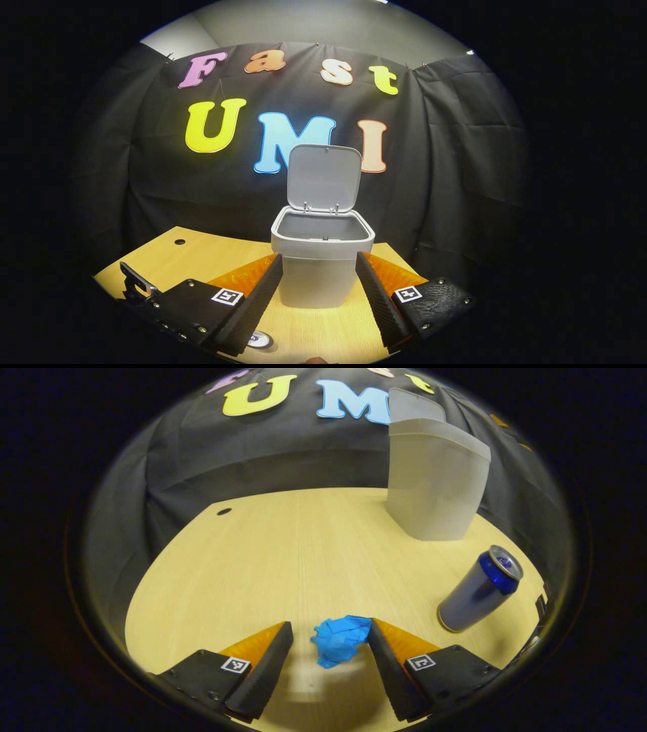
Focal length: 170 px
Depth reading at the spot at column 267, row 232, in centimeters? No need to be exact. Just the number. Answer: 68
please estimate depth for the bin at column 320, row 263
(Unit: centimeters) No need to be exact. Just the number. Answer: 25
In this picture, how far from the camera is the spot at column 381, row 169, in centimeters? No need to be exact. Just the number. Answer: 75
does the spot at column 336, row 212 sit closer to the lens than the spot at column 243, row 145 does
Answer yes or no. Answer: yes
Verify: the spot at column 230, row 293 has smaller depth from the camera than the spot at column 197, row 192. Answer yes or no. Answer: yes
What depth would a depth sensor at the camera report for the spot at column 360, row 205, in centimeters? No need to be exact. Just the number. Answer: 75
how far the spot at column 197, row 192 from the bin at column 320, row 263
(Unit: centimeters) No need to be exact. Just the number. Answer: 65
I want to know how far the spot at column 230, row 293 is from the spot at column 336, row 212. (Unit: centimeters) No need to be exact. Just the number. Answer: 38
